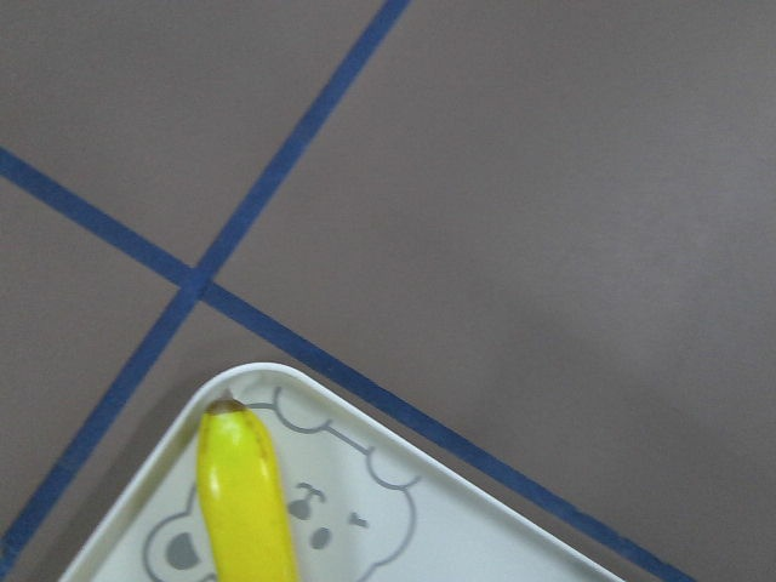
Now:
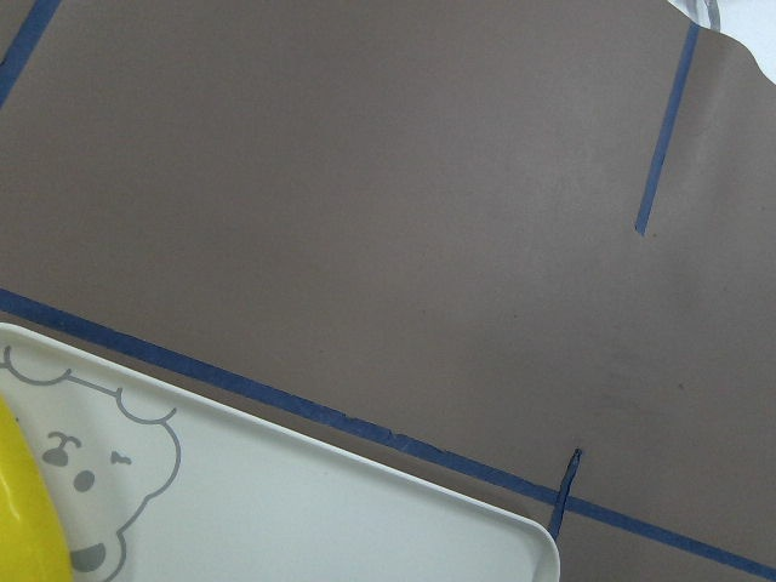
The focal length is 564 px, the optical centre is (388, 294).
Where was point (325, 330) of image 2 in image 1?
[572, 416]
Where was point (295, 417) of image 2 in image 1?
[526, 504]
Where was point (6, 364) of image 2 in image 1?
[273, 405]
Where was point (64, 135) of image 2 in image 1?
[363, 169]
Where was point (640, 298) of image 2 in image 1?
out of view
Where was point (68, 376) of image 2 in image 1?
[327, 427]
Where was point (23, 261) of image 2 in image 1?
[304, 298]
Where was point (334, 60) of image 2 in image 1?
[633, 121]
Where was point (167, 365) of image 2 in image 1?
[418, 429]
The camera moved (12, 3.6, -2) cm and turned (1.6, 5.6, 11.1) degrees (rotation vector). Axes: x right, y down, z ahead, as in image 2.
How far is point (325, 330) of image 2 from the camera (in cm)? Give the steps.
In image 1: (572, 416)
Lens distortion: small
Without the rotation = (572, 416) rotated by (-1.6, -5.6, -11.1) degrees = (535, 397)
Disparity in x = 535 − 325 = 210 px
Pixels from centre = 535 − 388 = 147 px
Depth = (focal length × move right − pixels from centre × move ahead) / disparity = (564 × 12 − 147 × (-2)) / 210 = (6768 − (-294)) / 210 = 7062 / 210 = 33.6 cm
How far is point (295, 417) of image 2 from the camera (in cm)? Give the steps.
In image 1: (526, 504)
Lens distortion: small
Without the rotation = (526, 504) rotated by (-1.6, -5.6, -11.1) degrees = (509, 492)
Disparity in x = 509 − 295 = 214 px
Pixels from centre = 509 − 388 = 121 px
Depth = (focal length × move right − pixels from centre × move ahead) / disparity = (564 × 12 − 121 × (-2)) / 214 = (6768 − (-242)) / 214 = 7010 / 214 = 32.8 cm
